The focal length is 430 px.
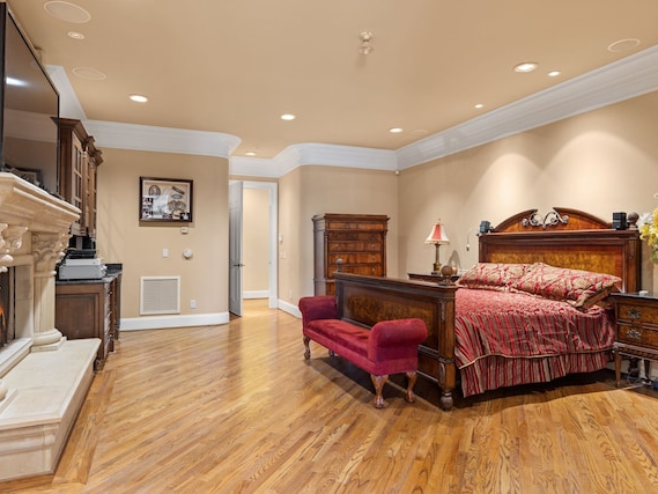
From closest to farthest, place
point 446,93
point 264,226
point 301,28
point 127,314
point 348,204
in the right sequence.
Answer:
point 301,28 → point 446,93 → point 127,314 → point 348,204 → point 264,226

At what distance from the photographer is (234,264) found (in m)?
7.08

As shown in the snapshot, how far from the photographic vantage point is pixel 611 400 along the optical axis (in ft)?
10.6

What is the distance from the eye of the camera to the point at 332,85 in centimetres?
427

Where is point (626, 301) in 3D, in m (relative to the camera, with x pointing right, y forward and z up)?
(2.36, 3.44, -0.43)

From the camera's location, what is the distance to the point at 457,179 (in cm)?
594

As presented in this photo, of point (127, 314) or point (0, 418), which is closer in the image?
point (0, 418)

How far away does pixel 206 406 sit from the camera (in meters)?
3.09

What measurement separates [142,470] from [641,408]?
128 inches

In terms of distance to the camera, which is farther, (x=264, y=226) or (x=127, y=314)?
(x=264, y=226)

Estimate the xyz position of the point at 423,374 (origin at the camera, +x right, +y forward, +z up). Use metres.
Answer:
(0.70, 3.22, -0.94)

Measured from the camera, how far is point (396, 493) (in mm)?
2002

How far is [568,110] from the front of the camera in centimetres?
441

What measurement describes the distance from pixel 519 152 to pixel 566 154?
0.61 m

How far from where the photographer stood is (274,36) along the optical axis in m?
3.30

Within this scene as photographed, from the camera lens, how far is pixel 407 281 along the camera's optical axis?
3.45 meters

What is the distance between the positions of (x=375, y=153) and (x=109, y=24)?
4589 mm

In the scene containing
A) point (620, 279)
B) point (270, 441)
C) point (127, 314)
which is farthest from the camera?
point (127, 314)

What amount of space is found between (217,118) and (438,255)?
11.4ft

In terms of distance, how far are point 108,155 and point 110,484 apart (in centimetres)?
474

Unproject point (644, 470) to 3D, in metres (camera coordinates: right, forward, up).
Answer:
(1.61, 2.21, -1.14)

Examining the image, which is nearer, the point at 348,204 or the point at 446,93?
the point at 446,93

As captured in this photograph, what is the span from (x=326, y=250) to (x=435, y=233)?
5.24ft
